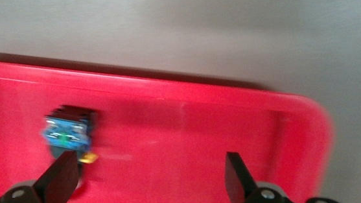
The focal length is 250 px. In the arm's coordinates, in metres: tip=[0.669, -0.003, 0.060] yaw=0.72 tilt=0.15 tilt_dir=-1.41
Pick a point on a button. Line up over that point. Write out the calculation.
Button: pixel (69, 131)
Where the gripper would land: (161, 126)
Error right in the image ≈ -0.071 m
Error up in the image ≈ 0.007 m
Image right, in the arm's axes = (cos(yaw), sin(yaw)) = (cos(0.72), sin(0.72)) = (0.752, 0.659)
Image up, in the arm's axes = (-sin(yaw), cos(yaw)) = (-0.659, 0.752)
Move = error right * image right + error up * image up = -0.071 * (0.752, 0.659) + 0.007 * (-0.659, 0.752) = (-0.058, -0.042) m
Goal = tip + move = (0.669, -0.003) + (-0.058, -0.042) = (0.611, -0.045) m
Distance to move = sqrt((-0.058)^2 + (-0.042)^2) = 0.072 m
Lined up already (within 0.02 m)? 0.072 >= 0.02, so no
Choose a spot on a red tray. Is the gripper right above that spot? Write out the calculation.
Red tray: pixel (153, 85)
Where the gripper would land: (161, 126)
Error right in the image ≈ -0.002 m
Error up in the image ≈ 0.046 m
Image right, in the arm's axes = (cos(yaw), sin(yaw)) = (cos(0.72), sin(0.72)) = (0.752, 0.659)
Image up, in the arm's axes = (-sin(yaw), cos(yaw)) = (-0.659, 0.752)
Move = error right * image right + error up * image up = -0.002 * (0.752, 0.659) + 0.046 * (-0.659, 0.752) = (-0.032, 0.033) m
Goal = tip + move = (0.669, -0.003) + (-0.032, 0.033) = (0.637, 0.030) m
Distance to move = sqrt((-0.032)^2 + 0.033^2) = 0.046 m
Lined up (within 0.02 m)? 0.046 >= 0.02, so no
